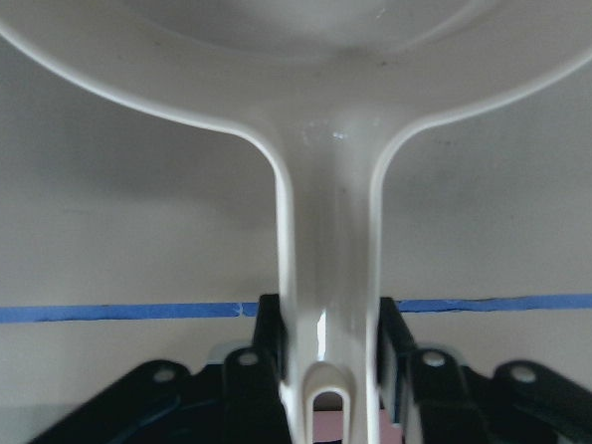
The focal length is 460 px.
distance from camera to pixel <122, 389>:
0.096 m
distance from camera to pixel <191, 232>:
0.207 m
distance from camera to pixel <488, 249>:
0.230 m
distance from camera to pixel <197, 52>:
0.171 m
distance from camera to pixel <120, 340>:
0.226 m
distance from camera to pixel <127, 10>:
0.164 m
